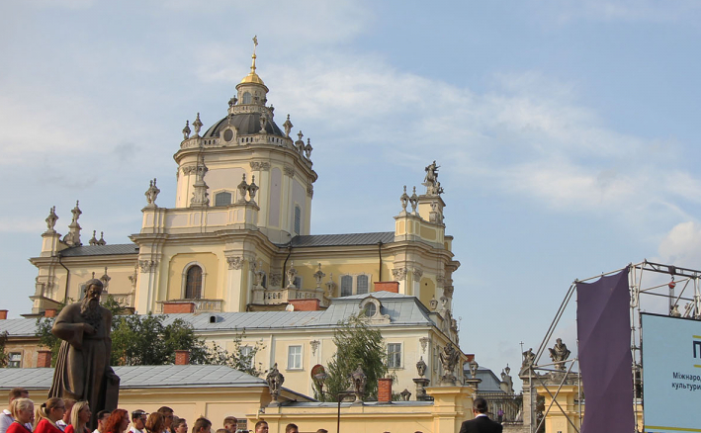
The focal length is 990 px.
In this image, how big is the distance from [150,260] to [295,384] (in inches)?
907

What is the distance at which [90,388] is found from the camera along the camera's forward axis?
11.2m

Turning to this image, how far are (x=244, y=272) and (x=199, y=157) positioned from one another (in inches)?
488

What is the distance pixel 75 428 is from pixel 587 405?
12171mm

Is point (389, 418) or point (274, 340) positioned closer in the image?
point (389, 418)

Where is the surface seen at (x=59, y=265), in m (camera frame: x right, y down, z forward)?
(-22.12, 3.72, 76.66)

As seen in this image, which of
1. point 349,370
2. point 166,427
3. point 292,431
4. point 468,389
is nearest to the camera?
point 166,427

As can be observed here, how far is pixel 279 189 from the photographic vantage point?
7452cm

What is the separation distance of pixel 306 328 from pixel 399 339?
4.85 meters

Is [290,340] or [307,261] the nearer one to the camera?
[290,340]

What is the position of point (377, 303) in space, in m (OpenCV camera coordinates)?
(1.42, 4.61, 51.98)

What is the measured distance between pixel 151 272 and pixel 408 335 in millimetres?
25143

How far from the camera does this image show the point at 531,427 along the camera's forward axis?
32.2 meters

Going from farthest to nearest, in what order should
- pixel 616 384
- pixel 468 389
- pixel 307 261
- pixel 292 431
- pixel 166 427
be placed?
pixel 307 261
pixel 468 389
pixel 616 384
pixel 292 431
pixel 166 427

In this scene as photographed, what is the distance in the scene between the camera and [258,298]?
67275 millimetres

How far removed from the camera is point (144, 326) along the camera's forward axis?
51.8 m

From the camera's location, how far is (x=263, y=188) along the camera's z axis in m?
73.3

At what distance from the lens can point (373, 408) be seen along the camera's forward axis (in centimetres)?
3293

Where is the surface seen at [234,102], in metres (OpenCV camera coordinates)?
(-9.29, -9.20, 79.86)

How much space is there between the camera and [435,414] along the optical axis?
3199cm

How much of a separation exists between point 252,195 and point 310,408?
37.9 m

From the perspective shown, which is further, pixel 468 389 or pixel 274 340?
pixel 274 340

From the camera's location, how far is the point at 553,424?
91.6 ft
